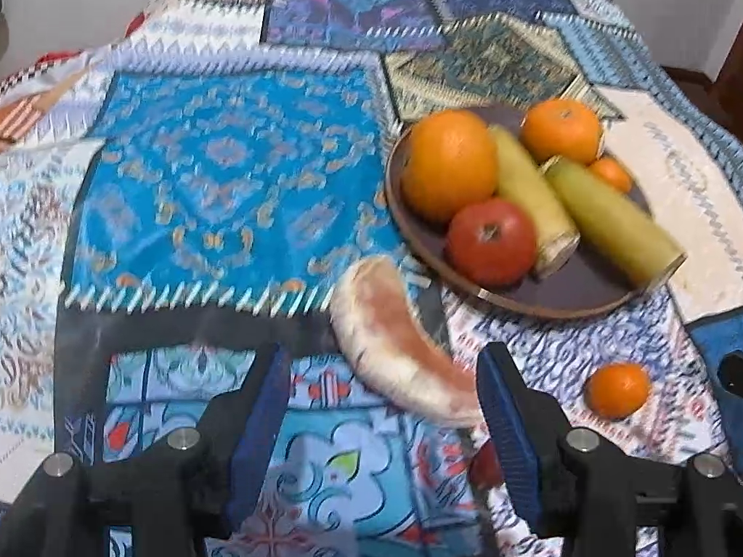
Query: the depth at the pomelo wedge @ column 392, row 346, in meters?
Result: Its depth is about 0.211m.
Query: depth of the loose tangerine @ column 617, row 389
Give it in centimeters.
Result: 19.9cm.
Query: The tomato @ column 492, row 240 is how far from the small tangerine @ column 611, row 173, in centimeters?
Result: Roughly 12.8cm in a straight line.
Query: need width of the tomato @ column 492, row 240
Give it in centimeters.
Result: Around 5.1cm across.
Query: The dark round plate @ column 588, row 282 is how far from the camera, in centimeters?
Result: Somewhere near 26.0cm.
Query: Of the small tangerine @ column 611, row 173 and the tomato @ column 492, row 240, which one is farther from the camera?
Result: The small tangerine is more distant.
